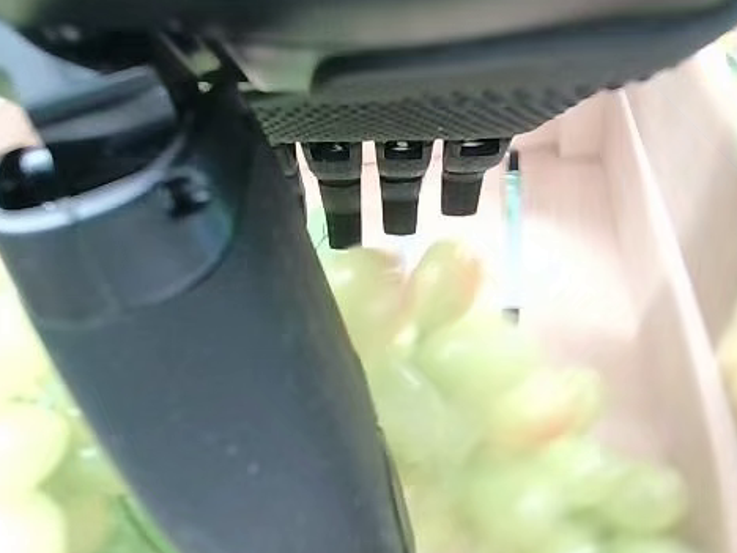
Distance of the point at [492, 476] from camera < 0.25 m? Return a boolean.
true

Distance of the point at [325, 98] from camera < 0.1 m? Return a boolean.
true

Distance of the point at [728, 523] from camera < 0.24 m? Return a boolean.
true

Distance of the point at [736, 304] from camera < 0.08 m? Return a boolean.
false

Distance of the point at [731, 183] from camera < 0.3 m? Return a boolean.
true

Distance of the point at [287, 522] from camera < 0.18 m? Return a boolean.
true

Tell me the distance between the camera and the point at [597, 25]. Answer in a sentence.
Measured from the camera, the point at [597, 25] is 0.05 m away.

